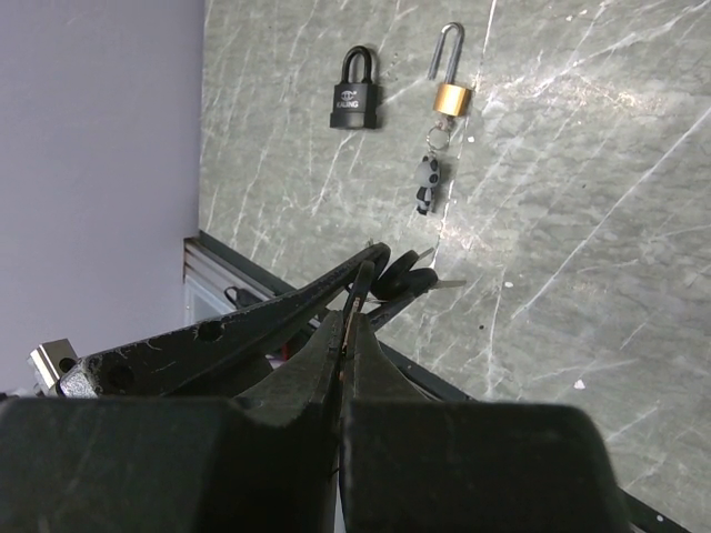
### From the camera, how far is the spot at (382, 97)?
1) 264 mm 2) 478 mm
2) 478 mm

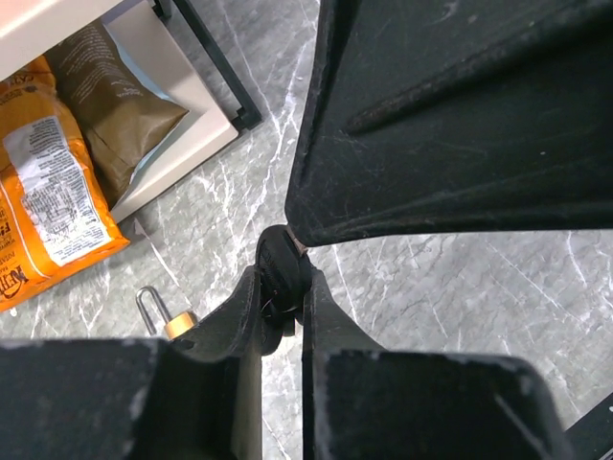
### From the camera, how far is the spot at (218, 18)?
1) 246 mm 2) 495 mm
2) 495 mm

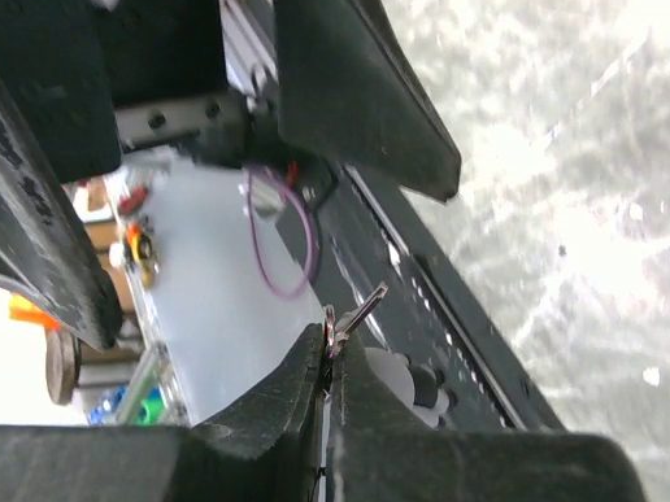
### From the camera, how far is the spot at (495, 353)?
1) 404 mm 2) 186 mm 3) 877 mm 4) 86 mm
1) 404 mm

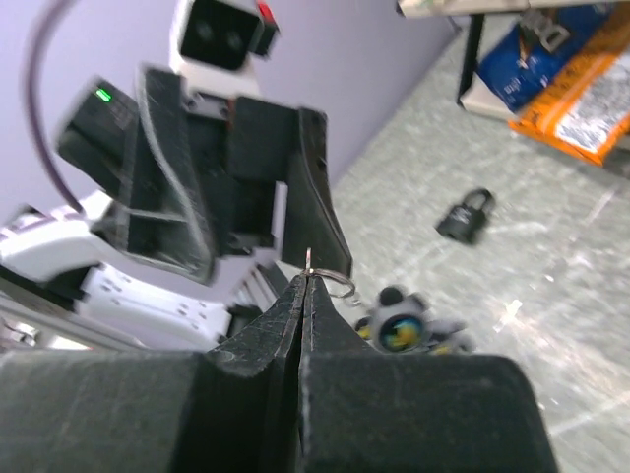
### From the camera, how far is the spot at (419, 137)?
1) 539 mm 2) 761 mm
2) 761 mm

